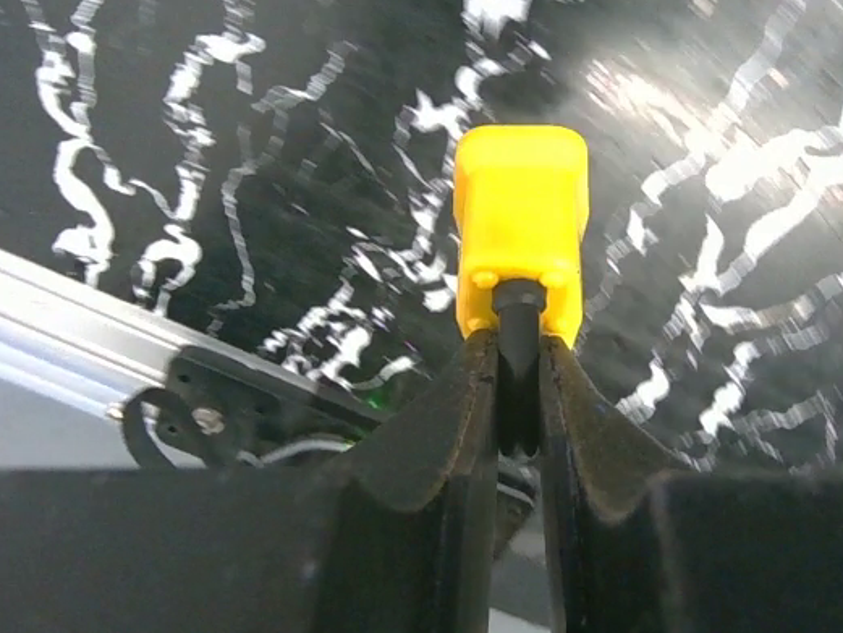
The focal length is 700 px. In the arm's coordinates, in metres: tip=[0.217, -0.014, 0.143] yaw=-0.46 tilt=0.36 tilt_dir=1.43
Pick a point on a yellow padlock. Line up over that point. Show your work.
Yellow padlock: at (518, 220)
Where the gripper would land: (516, 348)
Offset right in the image: about 0.000 m
Offset up in the image: about 0.029 m
Image right, in the arm's axes = (cos(yaw), sin(yaw)) = (cos(-0.46), sin(-0.46)) = (0.896, -0.444)
Image up, in the arm's axes = (-sin(yaw), cos(yaw)) = (0.444, 0.896)
Move = offset right * image right + offset up * image up = 0.000 * (0.896, -0.444) + 0.029 * (0.444, 0.896) = (0.013, 0.026) m
Target = tip + move = (0.217, -0.014) + (0.013, 0.026) = (0.230, 0.012) m
Distance to move = sqrt(0.013^2 + 0.026^2) = 0.029 m
Lined up already (within 0.02 m)? 0.029 >= 0.02, so no
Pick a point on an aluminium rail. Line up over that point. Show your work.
Aluminium rail: at (16, 295)
Where the gripper would land: (516, 348)
Offset right in the image: about -0.262 m
Offset up in the image: about -0.092 m, ignoring height (the point only appears above the landing spot because of the viewpoint)
Image right, in the arm's axes = (cos(yaw), sin(yaw)) = (cos(-0.46), sin(-0.46)) = (0.896, -0.444)
Image up, in the arm's axes = (-sin(yaw), cos(yaw)) = (0.444, 0.896)
Move = offset right * image right + offset up * image up = -0.262 * (0.896, -0.444) + (-0.092) * (0.444, 0.896) = (-0.276, 0.034) m
Target = tip + move = (0.217, -0.014) + (-0.276, 0.034) = (-0.059, 0.020) m
Distance to move = sqrt((-0.276)^2 + 0.034^2) = 0.278 m
Lined up already (within 0.02 m)? 0.278 >= 0.02, so no
